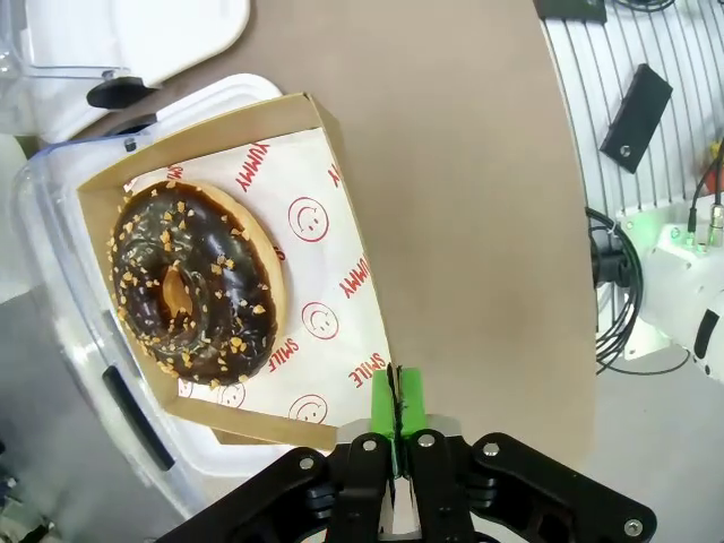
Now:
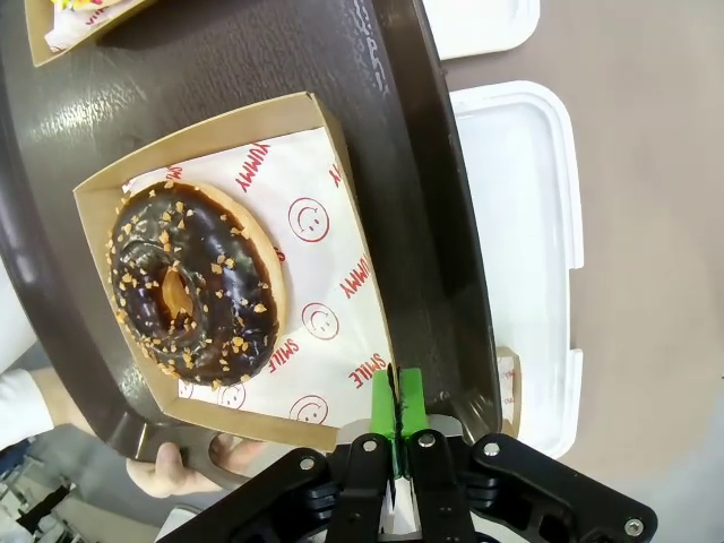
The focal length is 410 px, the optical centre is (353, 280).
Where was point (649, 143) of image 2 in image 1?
[432, 89]
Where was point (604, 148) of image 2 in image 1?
[366, 106]
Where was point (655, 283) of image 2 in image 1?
[482, 255]
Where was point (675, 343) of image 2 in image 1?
[539, 327]
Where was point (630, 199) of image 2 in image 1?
[416, 158]
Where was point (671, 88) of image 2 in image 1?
[457, 23]
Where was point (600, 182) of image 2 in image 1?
[367, 144]
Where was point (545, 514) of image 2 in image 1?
on the gripper
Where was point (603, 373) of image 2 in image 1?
[439, 369]
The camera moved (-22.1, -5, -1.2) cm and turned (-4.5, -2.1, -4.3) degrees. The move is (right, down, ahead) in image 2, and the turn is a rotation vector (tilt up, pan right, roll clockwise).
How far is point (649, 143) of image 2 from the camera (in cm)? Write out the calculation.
Match in image 1: (432, 89)
Lens distortion: too large to triangulate
Depth ≈ 34.5 cm
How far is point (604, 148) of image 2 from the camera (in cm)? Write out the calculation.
Match in image 1: (366, 106)
Lens distortion: too large to triangulate
Depth ≈ 35.4 cm
